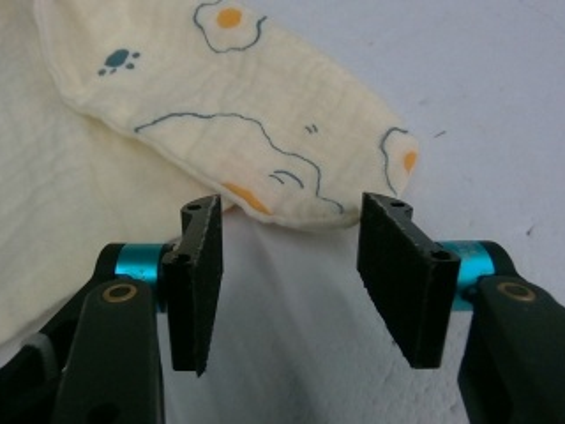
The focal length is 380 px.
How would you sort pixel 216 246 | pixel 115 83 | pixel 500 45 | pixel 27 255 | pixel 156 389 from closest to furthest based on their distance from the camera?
pixel 156 389, pixel 216 246, pixel 27 255, pixel 115 83, pixel 500 45

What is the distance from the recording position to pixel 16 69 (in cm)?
15.1

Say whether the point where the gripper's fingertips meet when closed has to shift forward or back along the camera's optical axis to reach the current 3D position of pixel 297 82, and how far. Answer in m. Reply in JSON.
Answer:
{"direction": "forward", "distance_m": 0.022}

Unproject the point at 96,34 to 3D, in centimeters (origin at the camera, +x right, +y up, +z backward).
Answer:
(-7.6, 7.2, -14.9)

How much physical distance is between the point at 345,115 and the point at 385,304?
0.064 meters

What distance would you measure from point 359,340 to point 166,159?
7.9 centimetres

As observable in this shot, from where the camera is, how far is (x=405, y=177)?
11.8 cm

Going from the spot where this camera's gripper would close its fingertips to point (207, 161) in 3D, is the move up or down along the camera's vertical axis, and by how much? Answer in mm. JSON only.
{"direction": "up", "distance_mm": 24}

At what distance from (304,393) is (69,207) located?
9.4cm

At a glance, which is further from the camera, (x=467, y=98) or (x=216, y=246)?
(x=467, y=98)

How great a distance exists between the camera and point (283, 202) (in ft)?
0.355

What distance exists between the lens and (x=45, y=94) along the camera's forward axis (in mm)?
144

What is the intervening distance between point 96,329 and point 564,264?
0.130m

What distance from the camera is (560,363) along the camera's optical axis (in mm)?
54

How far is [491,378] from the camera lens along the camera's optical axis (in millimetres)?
63

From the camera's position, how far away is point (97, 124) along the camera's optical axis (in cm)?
12.9

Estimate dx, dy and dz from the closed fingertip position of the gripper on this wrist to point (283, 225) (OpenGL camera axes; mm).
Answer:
(0, 5, -1)

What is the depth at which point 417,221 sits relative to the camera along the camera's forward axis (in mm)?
125

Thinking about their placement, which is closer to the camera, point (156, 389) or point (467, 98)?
point (156, 389)

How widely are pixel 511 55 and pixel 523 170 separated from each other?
0.054 metres

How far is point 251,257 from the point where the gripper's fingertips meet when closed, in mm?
13

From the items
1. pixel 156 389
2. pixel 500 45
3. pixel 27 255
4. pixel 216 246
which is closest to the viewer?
pixel 156 389

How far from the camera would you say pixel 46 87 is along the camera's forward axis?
14.6 cm

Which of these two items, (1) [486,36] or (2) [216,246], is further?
(1) [486,36]

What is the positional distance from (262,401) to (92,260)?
0.214ft

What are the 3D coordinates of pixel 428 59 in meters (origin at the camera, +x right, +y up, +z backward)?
(0.057, 0.061, -0.157)

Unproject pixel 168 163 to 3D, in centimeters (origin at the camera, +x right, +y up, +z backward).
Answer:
(-3.6, 1.5, -11.9)
